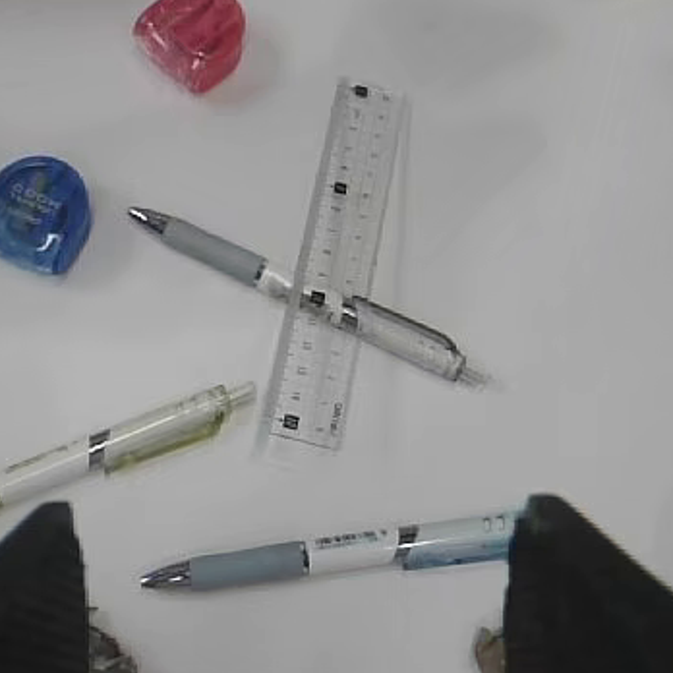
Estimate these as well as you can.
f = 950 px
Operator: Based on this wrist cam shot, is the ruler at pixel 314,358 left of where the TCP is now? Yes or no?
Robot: no
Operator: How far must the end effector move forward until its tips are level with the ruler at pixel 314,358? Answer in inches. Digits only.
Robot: 8.5
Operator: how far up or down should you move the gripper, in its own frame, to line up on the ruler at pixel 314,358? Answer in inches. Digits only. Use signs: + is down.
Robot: 3.3
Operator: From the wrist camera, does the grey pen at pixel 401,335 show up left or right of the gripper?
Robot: right
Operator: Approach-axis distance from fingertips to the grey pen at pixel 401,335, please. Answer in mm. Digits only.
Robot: 220
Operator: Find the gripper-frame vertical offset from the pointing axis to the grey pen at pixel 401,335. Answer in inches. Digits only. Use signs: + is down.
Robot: 3.0
